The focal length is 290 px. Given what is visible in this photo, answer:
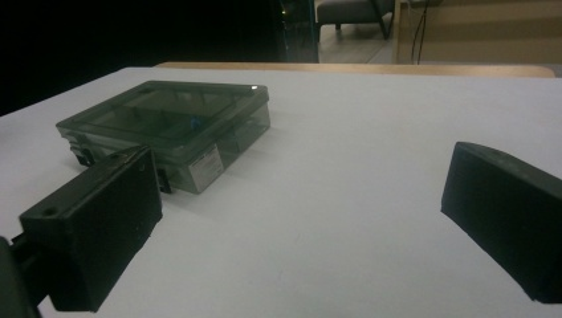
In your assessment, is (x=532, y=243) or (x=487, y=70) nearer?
(x=532, y=243)

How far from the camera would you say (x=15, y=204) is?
0.278 m

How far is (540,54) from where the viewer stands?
118.6 centimetres

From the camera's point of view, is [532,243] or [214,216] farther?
[214,216]

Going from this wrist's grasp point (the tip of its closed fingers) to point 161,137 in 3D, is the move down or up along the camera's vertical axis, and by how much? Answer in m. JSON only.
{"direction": "up", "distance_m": 0.025}

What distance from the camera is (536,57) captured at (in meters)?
1.196

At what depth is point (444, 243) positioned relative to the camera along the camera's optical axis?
0.557ft

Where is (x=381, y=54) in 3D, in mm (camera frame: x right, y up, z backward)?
(928, 959, -2652)

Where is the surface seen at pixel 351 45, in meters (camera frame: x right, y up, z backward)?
(0.764, 1.212, -3.079)

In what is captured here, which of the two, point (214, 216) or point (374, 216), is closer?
point (374, 216)

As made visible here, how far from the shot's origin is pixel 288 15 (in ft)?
5.685

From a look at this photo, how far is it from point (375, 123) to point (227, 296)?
8.63 inches

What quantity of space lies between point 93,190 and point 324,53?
314.8 cm

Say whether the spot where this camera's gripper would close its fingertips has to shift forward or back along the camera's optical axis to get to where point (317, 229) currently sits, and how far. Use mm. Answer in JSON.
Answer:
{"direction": "forward", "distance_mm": 82}

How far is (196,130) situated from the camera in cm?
24.6

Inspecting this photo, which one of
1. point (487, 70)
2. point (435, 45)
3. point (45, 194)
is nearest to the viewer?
point (45, 194)

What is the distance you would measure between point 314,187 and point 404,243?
0.080 metres

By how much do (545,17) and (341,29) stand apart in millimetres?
2906

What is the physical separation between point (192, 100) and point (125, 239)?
0.278m

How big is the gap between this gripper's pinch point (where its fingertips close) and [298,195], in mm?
117

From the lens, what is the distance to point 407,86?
0.360 m

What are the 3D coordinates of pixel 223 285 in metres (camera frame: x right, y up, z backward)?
(-0.034, -0.075, -0.171)

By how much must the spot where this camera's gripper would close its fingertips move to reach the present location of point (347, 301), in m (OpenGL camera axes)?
(0.026, -0.068, -0.038)

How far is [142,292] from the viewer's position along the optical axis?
17.6 centimetres

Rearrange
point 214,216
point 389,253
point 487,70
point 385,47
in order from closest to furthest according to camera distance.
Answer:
point 389,253, point 214,216, point 487,70, point 385,47

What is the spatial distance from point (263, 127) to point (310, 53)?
78.56 inches

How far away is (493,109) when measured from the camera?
282 millimetres
